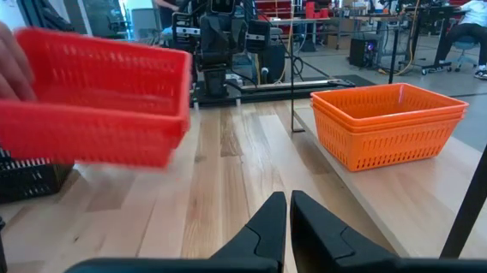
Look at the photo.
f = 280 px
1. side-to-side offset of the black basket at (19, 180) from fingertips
0.350 m to the left
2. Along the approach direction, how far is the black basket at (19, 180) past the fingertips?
0.251 m
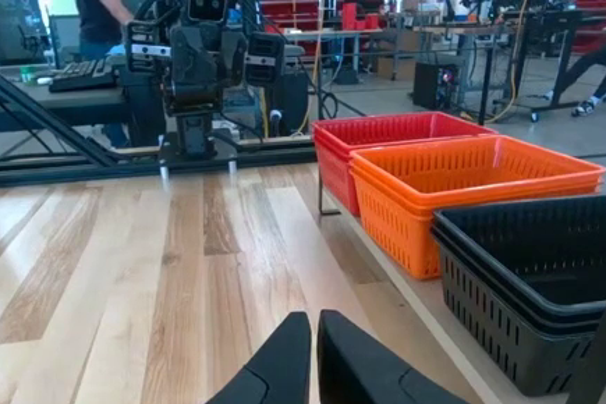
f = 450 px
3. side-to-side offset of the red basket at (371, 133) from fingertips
0.103 m to the right
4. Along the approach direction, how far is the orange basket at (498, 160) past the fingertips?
0.348 m
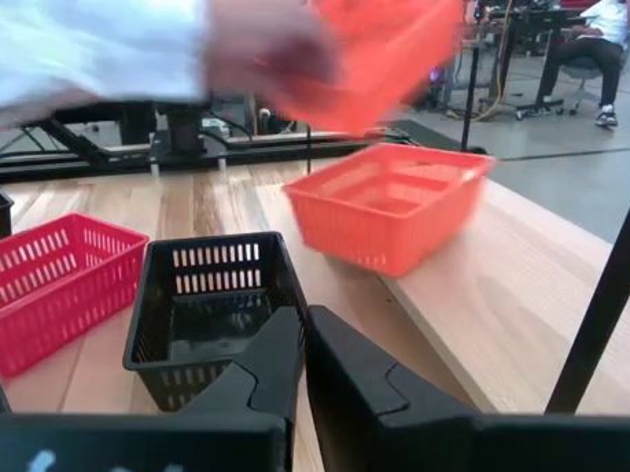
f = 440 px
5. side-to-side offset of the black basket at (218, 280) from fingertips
0.048 m to the left
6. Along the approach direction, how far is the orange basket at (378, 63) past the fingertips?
0.182 m
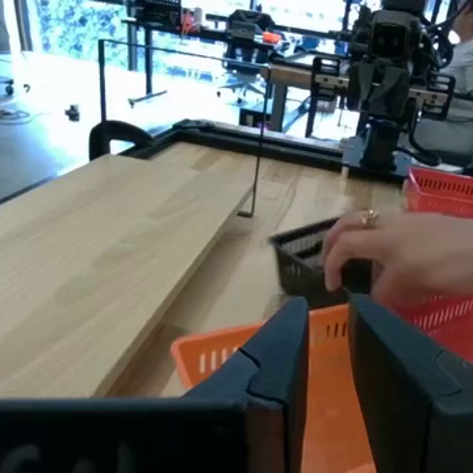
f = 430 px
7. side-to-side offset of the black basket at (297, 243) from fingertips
0.001 m to the left
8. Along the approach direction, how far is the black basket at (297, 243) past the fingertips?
0.303 m
